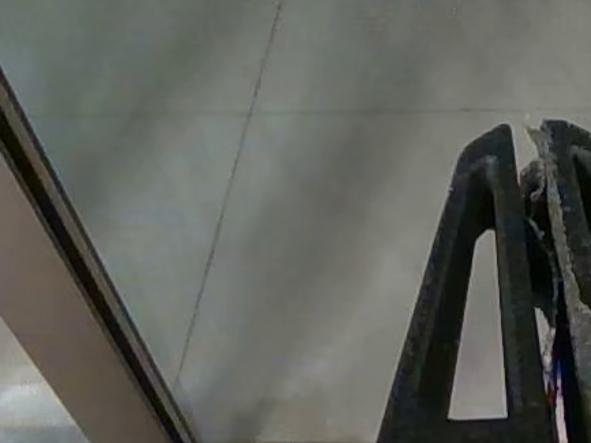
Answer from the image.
1. Give me the range from the camera to point (340, 3).
1.67 m
2. Point (111, 440) is how far from the camera?
0.96 m
3. distance from camera to point (546, 104)?
1.41 m
4. Verify: point (332, 175) has smaller depth from the camera than point (71, 90).
yes
